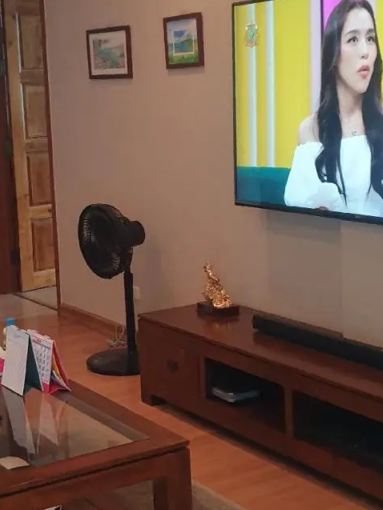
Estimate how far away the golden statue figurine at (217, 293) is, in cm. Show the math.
Edges: (204, 265), (237, 315)
True size ~ 25.6 cm
Size in the image = sqrt((237 - 204)**2 + (315 - 265)**2) = 60 px
Focal length ~ 970 px
Depth = focal length * true size / size in the image = 970 * 25.6 / 60 = 413.9 cm
